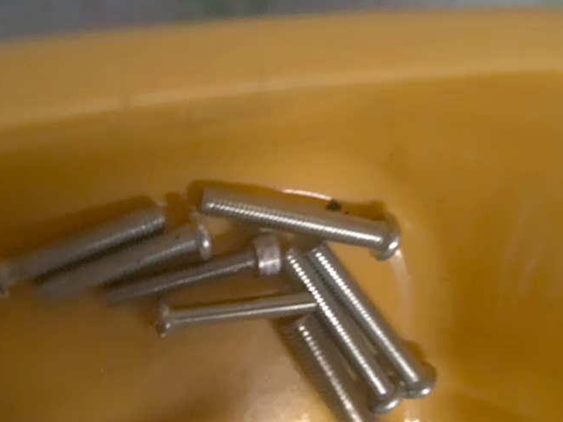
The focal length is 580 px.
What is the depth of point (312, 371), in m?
0.129
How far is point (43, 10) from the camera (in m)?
0.100
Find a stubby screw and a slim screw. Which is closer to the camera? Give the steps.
Stubby screw: pixel (137, 225), depth ≈ 11.0 cm
Slim screw: pixel (412, 371), depth ≈ 13.3 cm
Depths: 11.0 < 13.3
Answer: stubby screw
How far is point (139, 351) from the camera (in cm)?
11.6
